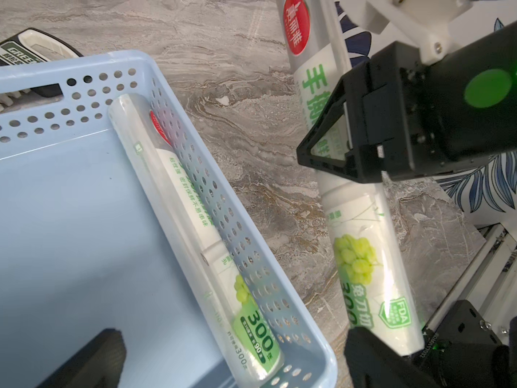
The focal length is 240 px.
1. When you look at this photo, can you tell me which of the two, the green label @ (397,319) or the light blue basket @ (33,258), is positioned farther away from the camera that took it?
light blue basket
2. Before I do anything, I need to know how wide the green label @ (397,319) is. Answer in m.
0.022
